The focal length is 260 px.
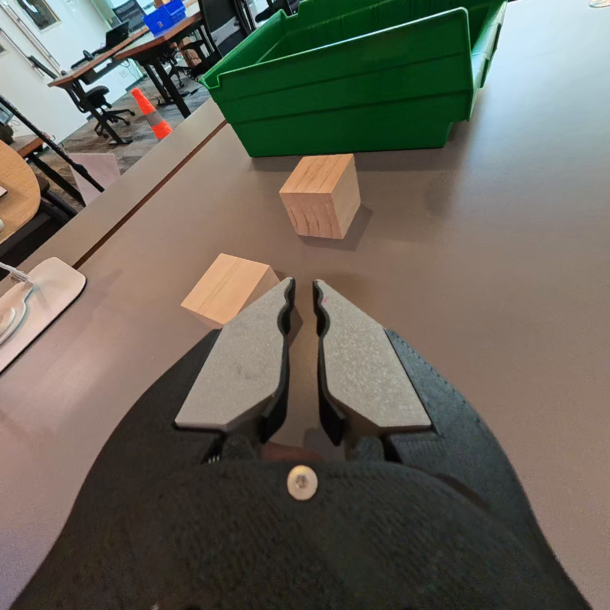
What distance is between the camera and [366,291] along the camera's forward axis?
0.661 ft

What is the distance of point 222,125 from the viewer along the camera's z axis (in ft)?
1.65

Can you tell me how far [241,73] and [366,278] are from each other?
264mm

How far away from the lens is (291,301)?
0.13 m

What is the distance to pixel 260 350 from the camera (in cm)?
8.6

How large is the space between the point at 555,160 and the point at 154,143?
4031mm

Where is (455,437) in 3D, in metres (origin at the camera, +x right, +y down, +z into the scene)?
(0.036, 0.032, 0.061)

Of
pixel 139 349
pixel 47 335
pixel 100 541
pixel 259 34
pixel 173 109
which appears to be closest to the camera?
pixel 100 541

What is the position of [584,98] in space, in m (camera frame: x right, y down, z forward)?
(0.260, -0.192, 0.238)

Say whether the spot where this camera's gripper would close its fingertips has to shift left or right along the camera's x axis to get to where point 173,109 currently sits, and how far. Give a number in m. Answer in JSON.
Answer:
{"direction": "left", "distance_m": 1.886}

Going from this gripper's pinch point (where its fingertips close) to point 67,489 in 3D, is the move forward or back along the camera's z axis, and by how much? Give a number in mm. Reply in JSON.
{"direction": "forward", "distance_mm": 37}

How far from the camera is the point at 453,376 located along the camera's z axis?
0.499ft

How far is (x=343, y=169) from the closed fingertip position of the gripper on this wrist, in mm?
117

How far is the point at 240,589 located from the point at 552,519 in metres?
0.15

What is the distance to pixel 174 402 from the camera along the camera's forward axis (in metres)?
0.07

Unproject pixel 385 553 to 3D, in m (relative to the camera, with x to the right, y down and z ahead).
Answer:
(0.013, 0.040, 0.041)

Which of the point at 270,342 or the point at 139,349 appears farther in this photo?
the point at 139,349

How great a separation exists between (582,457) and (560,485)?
0.02 meters

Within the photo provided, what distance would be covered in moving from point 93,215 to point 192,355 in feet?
1.75

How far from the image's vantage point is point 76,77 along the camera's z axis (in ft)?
8.98

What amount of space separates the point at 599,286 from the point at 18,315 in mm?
578

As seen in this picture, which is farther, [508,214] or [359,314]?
[508,214]

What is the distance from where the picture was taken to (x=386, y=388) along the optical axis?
0.07 metres

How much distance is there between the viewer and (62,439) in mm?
216

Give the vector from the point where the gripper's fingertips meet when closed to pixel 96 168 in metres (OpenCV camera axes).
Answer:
(-1.498, -0.967, 1.683)

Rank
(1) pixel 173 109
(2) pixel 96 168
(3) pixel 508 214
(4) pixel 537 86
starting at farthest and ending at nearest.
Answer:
(1) pixel 173 109
(2) pixel 96 168
(4) pixel 537 86
(3) pixel 508 214

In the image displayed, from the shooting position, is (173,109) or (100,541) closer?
(100,541)
